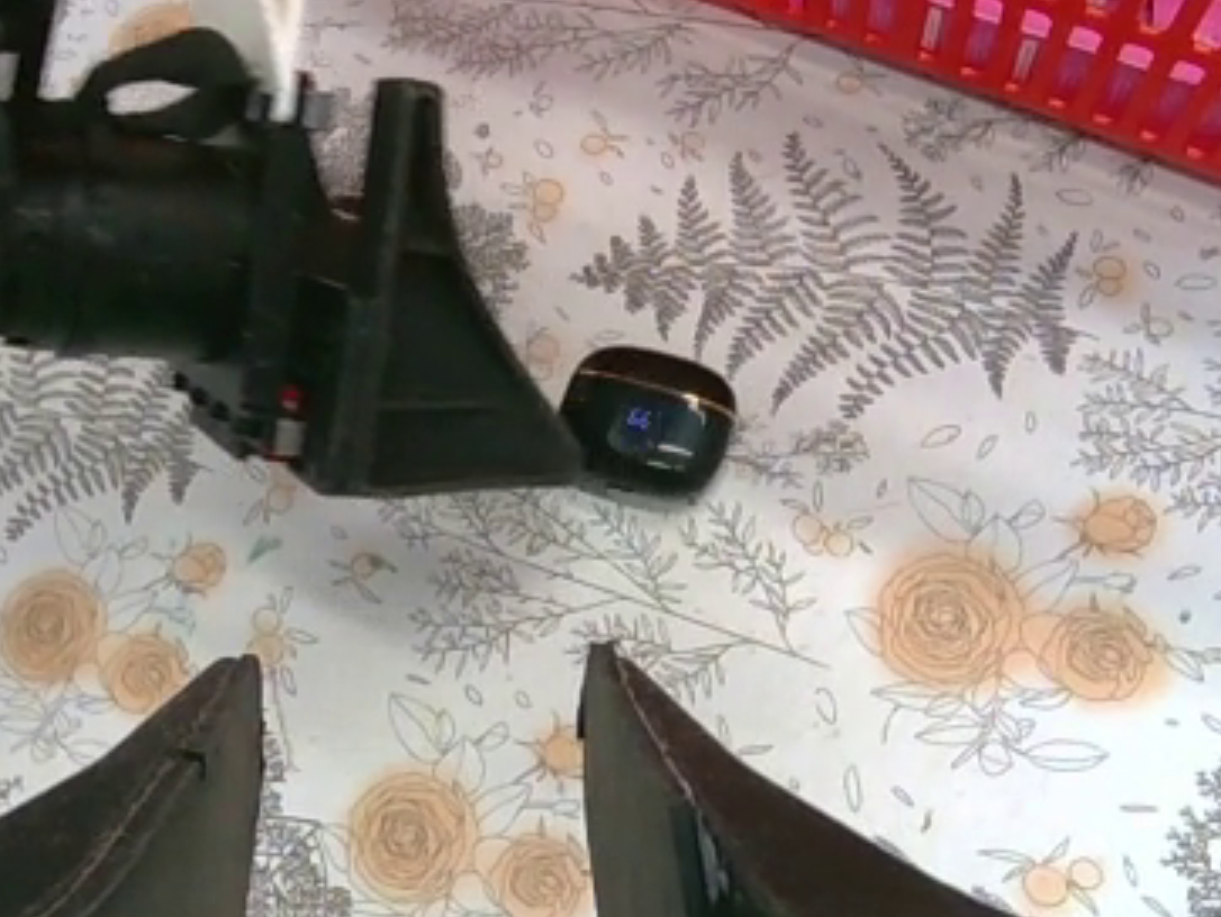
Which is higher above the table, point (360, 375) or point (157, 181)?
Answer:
Point (157, 181).
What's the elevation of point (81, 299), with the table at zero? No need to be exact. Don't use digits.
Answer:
Six inches.
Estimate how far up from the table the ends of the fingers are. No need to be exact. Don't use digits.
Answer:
Ten inches.
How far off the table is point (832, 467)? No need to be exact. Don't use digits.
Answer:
Zero inches.
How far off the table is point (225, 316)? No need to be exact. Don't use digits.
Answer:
Five inches.
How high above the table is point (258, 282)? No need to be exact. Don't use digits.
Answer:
Five inches.
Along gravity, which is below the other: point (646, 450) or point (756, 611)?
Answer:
Point (756, 611).
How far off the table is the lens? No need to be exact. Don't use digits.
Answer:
Sixteen inches.
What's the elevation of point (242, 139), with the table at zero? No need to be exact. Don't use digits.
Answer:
Six inches.
